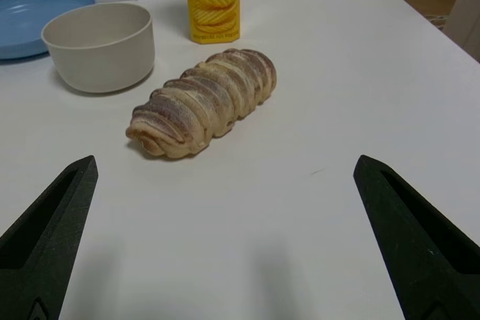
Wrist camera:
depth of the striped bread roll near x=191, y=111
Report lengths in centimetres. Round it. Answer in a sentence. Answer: The distance between the lens and the striped bread roll near x=191, y=111 is 26cm.
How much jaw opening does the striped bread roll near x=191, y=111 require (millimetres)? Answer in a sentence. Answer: The physical width of the striped bread roll near x=191, y=111 comes out to 61mm.
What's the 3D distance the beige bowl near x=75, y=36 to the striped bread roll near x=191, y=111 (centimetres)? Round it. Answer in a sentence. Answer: The direct distance between the beige bowl near x=75, y=36 and the striped bread roll near x=191, y=111 works out to 22cm.
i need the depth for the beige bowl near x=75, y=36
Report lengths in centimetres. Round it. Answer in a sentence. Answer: From the lens, the beige bowl near x=75, y=36 is about 39cm away.
